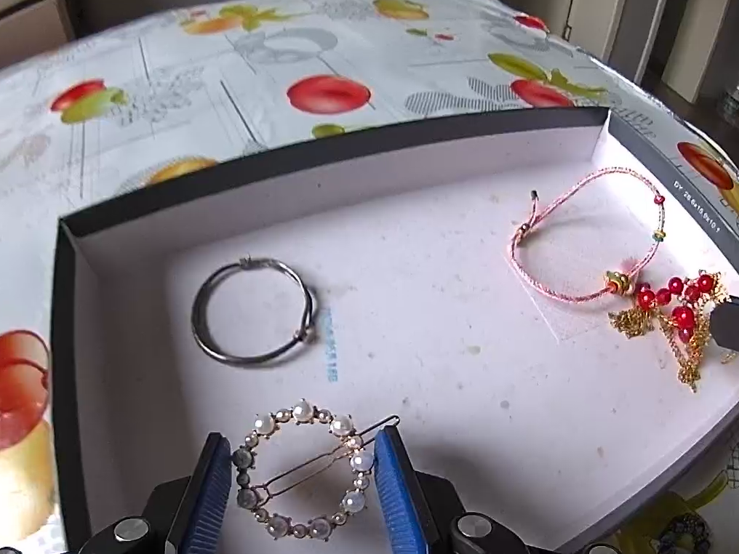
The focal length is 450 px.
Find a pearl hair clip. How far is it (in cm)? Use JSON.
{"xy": [254, 497], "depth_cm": 12.0}
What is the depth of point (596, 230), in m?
0.192
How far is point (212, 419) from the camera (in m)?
0.151
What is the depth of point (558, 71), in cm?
30.3
